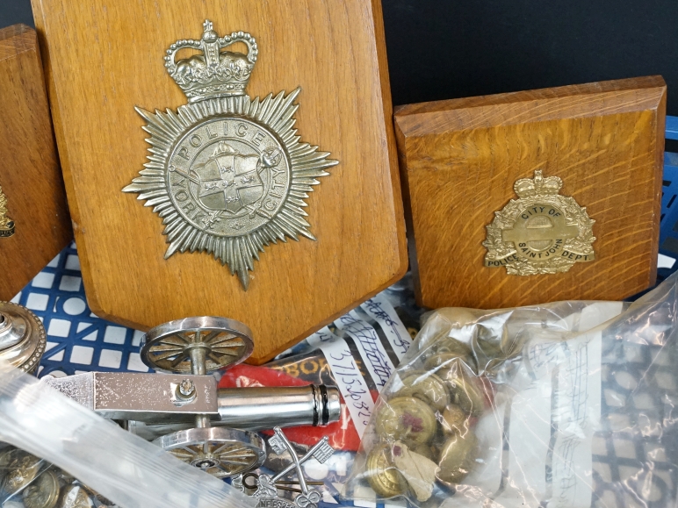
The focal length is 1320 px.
What's the range from the camera to the oak wood plaque seen at [227, 137]? 55.8 cm.
What's the range from the camera to the small metal badge seen at [227, 158]? 55.9 cm.
What's the range from the camera to the crown above badge seen at [212, 65]? 55.0 cm.
